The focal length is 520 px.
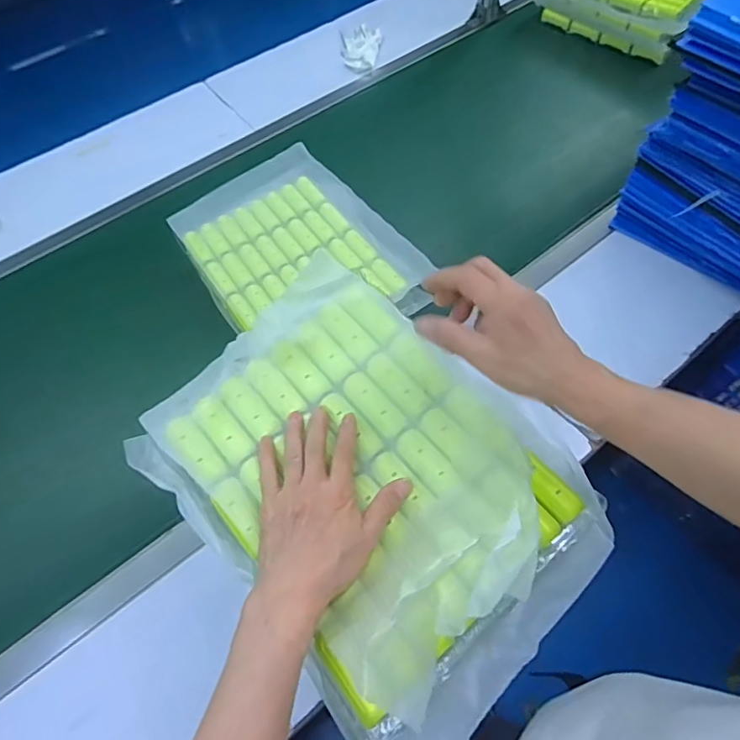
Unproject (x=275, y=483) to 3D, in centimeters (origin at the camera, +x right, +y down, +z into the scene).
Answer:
(-8.5, 10.1, 47.3)

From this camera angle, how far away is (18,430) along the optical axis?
4.289 ft

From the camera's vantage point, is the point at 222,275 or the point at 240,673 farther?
the point at 222,275

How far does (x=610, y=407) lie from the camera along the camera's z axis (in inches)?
14.87

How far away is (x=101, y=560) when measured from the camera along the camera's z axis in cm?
140.5

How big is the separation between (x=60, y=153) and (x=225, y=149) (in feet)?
1.117

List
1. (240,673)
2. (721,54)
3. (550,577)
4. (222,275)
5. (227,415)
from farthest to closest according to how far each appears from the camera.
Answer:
(222,275) → (721,54) → (227,415) → (550,577) → (240,673)

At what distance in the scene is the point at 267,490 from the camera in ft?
1.543

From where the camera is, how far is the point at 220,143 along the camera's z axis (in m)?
1.184

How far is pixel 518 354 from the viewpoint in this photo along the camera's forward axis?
384mm

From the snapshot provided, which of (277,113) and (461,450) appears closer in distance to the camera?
(461,450)

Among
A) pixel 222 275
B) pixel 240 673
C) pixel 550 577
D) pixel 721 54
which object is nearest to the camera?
pixel 240 673

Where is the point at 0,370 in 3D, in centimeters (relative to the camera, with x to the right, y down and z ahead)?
(-85.3, -0.2, 122.5)

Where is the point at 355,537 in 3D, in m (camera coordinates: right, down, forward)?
(-0.011, 0.137, 0.433)

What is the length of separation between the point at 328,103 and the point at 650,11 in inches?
30.09

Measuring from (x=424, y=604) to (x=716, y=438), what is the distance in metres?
0.261

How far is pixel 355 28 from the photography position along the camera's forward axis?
1.304 meters

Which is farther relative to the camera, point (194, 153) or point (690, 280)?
point (194, 153)

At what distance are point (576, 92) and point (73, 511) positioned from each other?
165.0 centimetres

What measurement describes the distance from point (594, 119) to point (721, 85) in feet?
2.026

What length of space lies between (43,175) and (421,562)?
1127 millimetres

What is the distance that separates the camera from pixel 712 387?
1014mm

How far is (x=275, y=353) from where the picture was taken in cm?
53.3
